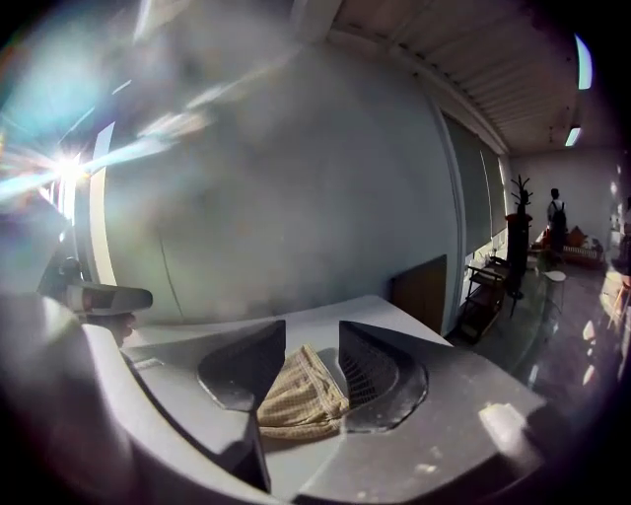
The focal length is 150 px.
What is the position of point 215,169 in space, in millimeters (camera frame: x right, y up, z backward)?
(-410, 335, -508)

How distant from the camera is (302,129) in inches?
22.62

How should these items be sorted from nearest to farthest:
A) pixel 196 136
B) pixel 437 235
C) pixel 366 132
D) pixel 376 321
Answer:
pixel 376 321 < pixel 196 136 < pixel 366 132 < pixel 437 235

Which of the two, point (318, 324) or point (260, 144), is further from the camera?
point (260, 144)

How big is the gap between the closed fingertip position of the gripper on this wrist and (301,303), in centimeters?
58.0

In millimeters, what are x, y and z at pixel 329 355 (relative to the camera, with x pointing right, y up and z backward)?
(38, -257, -314)

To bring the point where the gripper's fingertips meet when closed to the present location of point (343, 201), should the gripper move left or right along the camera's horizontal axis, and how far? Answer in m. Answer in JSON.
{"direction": "right", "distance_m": 0.143}

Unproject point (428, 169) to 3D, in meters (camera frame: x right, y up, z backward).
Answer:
(0.791, 0.557, -0.806)

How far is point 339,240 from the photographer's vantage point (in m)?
0.673

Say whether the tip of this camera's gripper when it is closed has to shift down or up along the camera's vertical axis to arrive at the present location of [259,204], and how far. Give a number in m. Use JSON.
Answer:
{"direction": "up", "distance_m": 0.236}

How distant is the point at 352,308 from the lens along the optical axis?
506 millimetres

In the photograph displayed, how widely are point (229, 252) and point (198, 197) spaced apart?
10.55 inches

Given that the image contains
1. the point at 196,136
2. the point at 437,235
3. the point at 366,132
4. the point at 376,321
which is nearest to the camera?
the point at 376,321

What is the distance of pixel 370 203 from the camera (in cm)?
69.9

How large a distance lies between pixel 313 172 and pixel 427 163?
85.7cm

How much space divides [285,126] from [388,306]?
85.1 cm

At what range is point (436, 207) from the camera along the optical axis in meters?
0.849

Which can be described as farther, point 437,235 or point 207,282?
point 437,235

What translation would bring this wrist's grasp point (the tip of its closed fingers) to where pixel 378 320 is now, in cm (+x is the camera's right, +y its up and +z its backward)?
(20.2, -16.2, -30.1)

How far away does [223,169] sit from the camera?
0.517 meters

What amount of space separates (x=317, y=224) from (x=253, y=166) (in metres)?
0.369

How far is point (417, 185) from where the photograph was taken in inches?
30.79

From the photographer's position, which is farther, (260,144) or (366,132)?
(366,132)

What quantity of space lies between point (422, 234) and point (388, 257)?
0.321 m

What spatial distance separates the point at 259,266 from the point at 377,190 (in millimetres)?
674

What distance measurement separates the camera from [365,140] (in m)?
0.661

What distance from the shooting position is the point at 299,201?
2.001 ft
